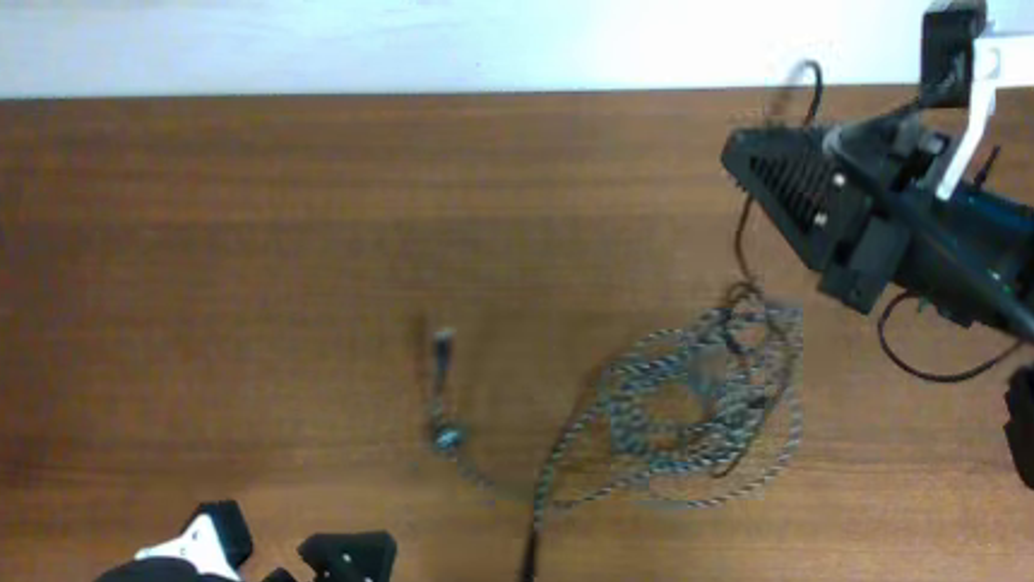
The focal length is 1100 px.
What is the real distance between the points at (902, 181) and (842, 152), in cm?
3.5
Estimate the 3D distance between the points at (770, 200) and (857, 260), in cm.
5.6
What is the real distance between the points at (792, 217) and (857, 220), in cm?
3.5
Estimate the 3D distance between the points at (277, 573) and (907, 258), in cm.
40.4
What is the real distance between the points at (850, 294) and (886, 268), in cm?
2.1
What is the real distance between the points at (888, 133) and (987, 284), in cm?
9.0
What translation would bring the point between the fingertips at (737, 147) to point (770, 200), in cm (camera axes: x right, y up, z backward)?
1.5, -2.9, 1.1
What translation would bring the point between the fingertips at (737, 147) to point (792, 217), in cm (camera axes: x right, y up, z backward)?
2.4, -3.9, 1.7
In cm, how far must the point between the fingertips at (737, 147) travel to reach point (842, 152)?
6.3
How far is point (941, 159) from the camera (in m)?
0.525
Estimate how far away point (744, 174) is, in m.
0.551
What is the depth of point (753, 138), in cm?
54.5
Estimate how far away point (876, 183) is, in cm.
50.7
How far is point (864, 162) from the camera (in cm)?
50.7
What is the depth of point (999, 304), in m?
0.519
